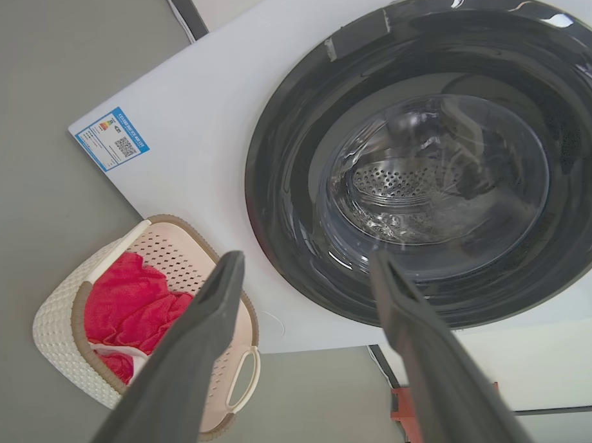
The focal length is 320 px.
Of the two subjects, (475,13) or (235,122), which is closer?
(475,13)

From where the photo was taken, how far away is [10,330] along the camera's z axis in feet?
1.30

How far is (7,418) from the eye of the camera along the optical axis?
36.6 cm

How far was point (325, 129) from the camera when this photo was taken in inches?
17.07

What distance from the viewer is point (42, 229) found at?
0.45 m

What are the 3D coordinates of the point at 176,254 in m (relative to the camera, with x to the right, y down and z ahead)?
(-0.200, 0.055, 0.534)

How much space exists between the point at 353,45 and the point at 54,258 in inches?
19.04

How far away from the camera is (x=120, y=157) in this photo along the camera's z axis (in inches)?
19.35

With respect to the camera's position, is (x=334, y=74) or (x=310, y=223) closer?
(x=334, y=74)

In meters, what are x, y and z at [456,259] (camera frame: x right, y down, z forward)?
(0.279, 0.066, 0.534)

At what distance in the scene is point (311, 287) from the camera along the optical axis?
1.888ft

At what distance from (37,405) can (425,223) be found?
0.62 meters

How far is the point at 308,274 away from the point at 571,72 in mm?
445

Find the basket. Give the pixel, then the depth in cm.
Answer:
(53,337), 37.4 cm

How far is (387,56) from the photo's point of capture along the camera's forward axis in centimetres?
34.3

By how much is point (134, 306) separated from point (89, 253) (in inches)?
4.29

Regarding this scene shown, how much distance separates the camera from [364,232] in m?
0.56

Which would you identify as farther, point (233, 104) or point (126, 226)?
point (126, 226)
